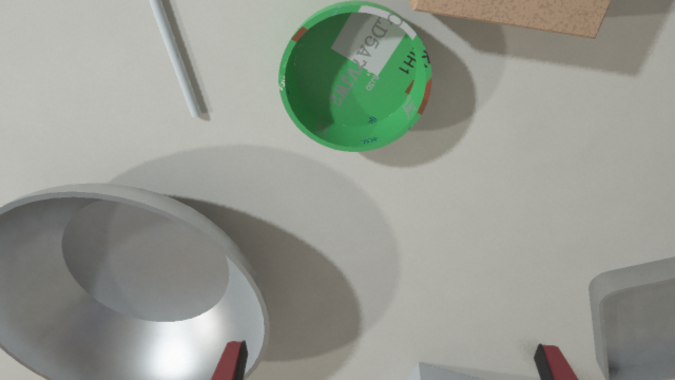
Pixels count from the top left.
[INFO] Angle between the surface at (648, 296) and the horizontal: 0 degrees
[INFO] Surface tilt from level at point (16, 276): 54 degrees
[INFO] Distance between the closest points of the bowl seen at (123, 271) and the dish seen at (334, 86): 5 centimeters
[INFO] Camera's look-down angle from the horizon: 57 degrees
